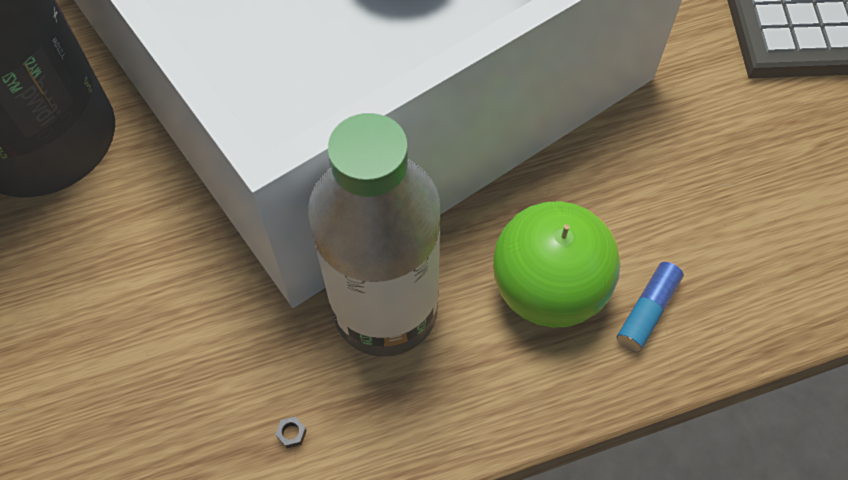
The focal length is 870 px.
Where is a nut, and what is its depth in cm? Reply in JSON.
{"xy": [287, 424], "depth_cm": 43.2}
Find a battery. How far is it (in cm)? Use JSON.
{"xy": [650, 306], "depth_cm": 45.0}
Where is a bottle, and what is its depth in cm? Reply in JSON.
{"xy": [377, 237], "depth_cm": 35.0}
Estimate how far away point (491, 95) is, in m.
0.424
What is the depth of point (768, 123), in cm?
52.0
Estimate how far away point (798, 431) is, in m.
1.352
